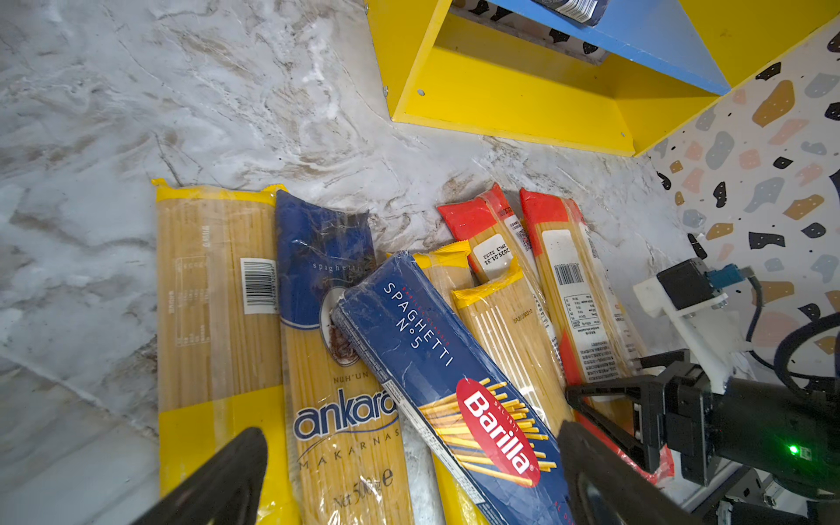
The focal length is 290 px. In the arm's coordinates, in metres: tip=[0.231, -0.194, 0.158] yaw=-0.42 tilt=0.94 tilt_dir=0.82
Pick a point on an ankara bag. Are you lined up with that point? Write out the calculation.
Ankara bag: at (336, 319)
Going straight down, the gripper lands at: (340, 430)
Gap right in the picture ≈ -0.011 m
Gap up in the picture ≈ 0.066 m
Picture right, in the arm's axes = (cos(yaw), sin(yaw)) = (cos(-0.42), sin(-0.42)) = (0.913, -0.408)
Picture up, in the arm's axes = (-sin(yaw), cos(yaw)) = (0.408, 0.913)
Move = gap right × picture right + gap up × picture up = -0.011 × (0.913, -0.408) + 0.066 × (0.408, 0.913) = (0.017, 0.065) m
Target = tip + move = (0.231, -0.194) + (0.017, 0.065) = (0.248, -0.129) m
Distance to move = √(0.017² + 0.065²) = 0.067 m
Lined up (within 0.02 m)? 0.067 ≥ 0.02, so no
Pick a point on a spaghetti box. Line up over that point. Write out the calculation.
Spaghetti box: at (455, 386)
Going straight down, the gripper lands at: (340, 430)
Gap right in the picture ≈ 0.070 m
Gap up in the picture ≈ 0.025 m
Picture right, in the arm's axes = (cos(yaw), sin(yaw)) = (cos(-0.42), sin(-0.42)) = (0.913, -0.408)
Picture up, in the arm's axes = (-sin(yaw), cos(yaw)) = (0.408, 0.913)
Move = gap right × picture right + gap up × picture up = 0.070 × (0.913, -0.408) + 0.025 × (0.408, 0.913) = (0.074, -0.006) m
Target = tip + move = (0.231, -0.194) + (0.074, -0.006) = (0.305, -0.200) m
Distance to move = √(0.074² + (-0.006)²) = 0.074 m
Lined up before the move (within 0.02 m)? 0.074 ≥ 0.02, so no
